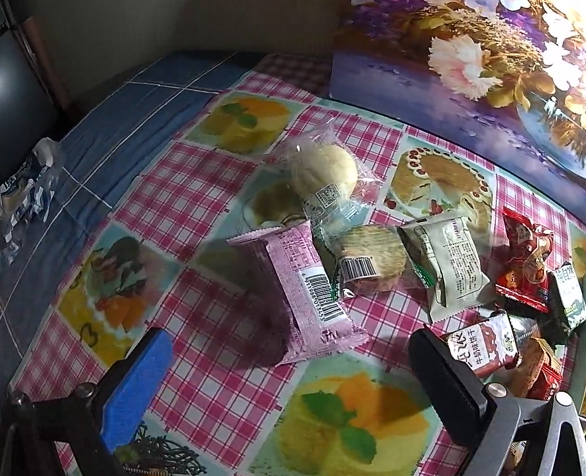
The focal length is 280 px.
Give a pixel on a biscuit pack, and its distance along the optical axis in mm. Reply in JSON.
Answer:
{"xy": [369, 256], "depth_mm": 195}

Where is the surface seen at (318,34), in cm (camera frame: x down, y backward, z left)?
(-33.4, -36.9, -4.3)

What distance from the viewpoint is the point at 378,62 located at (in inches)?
10.78

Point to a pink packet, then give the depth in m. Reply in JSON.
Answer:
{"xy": [302, 293], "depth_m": 0.177}

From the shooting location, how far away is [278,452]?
15.5 cm

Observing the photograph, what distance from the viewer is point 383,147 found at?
28.6 centimetres

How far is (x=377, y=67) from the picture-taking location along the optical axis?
279mm

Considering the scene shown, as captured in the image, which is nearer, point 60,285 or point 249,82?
point 60,285

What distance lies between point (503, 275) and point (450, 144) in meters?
0.181

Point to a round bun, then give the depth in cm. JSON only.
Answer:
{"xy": [323, 170], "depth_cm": 22.5}

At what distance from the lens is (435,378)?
0.080m

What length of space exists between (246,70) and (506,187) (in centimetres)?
41.4

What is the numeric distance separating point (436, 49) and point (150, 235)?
36.2 centimetres

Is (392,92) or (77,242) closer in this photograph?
(77,242)

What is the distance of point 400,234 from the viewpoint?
227 mm

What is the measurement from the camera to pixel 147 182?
28.6 cm

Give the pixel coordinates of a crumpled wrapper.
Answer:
[25, 187]

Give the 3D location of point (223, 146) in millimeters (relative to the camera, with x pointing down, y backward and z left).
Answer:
(-105, -304, 79)

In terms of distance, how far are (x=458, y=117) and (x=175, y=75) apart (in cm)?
46.6

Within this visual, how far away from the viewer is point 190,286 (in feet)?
0.729

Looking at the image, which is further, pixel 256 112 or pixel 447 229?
pixel 256 112
